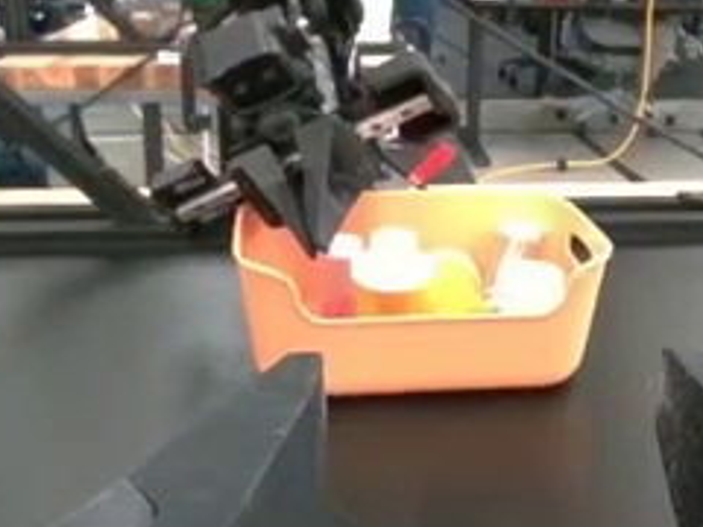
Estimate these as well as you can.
Input: Looking at this photo, is the spot at pixel (x=180, y=449) or the spot at pixel (x=511, y=490) farther from where the picture was taken?
Output: spot at pixel (x=511, y=490)
Input: Judging by depth only, is the spot at pixel (x=30, y=487) nearer to the viewer than the spot at pixel (x=194, y=33)? Return a boolean.
Output: true
Input: What's the z-distance of the spot at pixel (x=19, y=352) from the camera (m)? Just the number.
Output: 0.565
